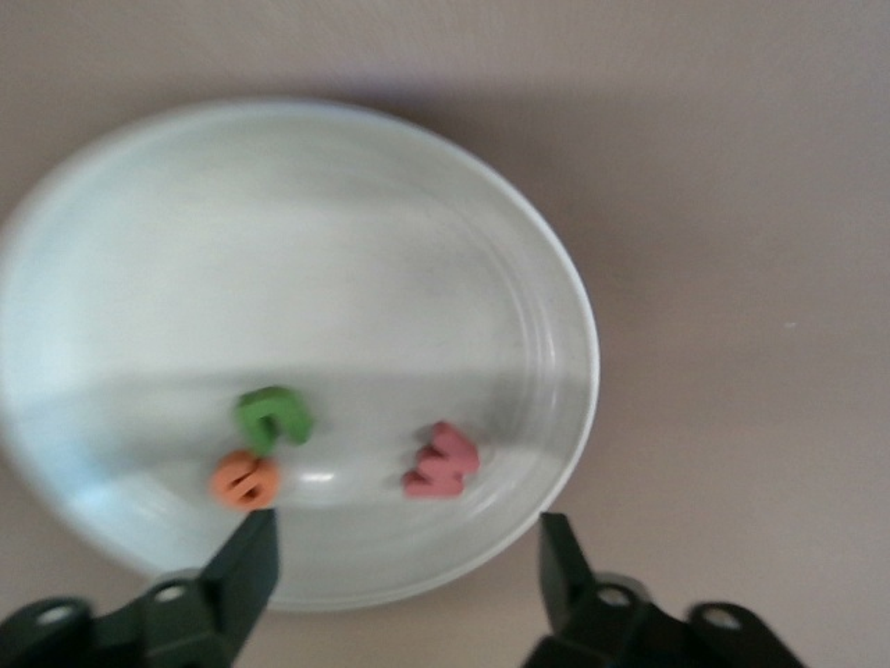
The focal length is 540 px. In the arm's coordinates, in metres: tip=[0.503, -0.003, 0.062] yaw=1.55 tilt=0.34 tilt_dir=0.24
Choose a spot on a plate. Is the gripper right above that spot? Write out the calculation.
Plate: at (227, 249)
Spot straight below the gripper: (406, 417)
Offset right in the picture ≈ -0.058 m
Offset up in the picture ≈ 0.074 m
Picture right, in the arm's axes = (cos(yaw), sin(yaw)) = (cos(1.55), sin(1.55)) = (0.021, 1.000)
Picture up, in the arm's axes = (-sin(yaw), cos(yaw)) = (-1.000, 0.021)
Move = offset right × picture right + offset up × picture up = -0.058 × (0.021, 1.000) + 0.074 × (-1.000, 0.021) = (-0.075, -0.056) m
Goal = tip + move = (0.503, -0.003) + (-0.075, -0.056) = (0.428, -0.059) m
Distance to move = √((-0.075)² + (-0.056)²) = 0.094 m
Lined up (within 0.02 m)? 0.094 ≥ 0.02, so no
